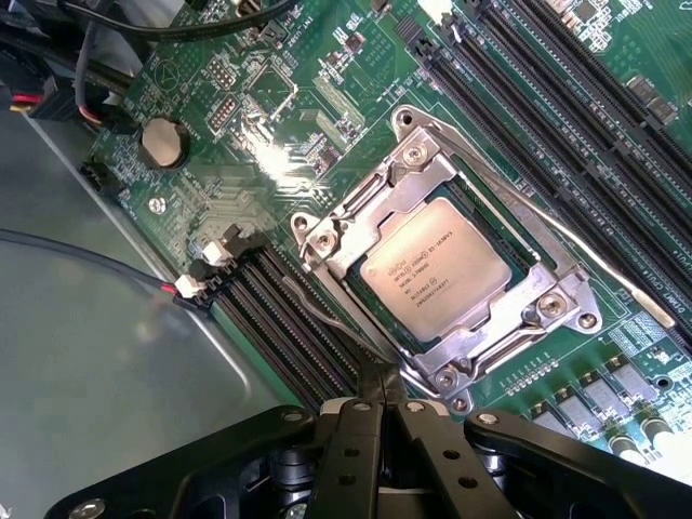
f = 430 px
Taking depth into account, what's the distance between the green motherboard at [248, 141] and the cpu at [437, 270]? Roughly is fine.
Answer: The distance separating the green motherboard at [248, 141] and the cpu at [437, 270] is roughly 4 inches.
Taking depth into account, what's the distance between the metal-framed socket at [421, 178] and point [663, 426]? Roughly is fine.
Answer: The distance separating the metal-framed socket at [421, 178] and point [663, 426] is roughly 5 inches.
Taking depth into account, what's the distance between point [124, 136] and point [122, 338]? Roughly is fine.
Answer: The distance separating point [124, 136] and point [122, 338] is roughly 4 inches.
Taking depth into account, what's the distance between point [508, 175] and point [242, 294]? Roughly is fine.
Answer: The distance separating point [508, 175] and point [242, 294] is roughly 5 inches.
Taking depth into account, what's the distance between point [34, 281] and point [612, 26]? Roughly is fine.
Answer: The distance separating point [34, 281] and point [612, 26] is roughly 9 inches.
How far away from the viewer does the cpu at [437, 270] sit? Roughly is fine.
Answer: From where the picture was taken, the cpu at [437, 270] is about 6 inches away.
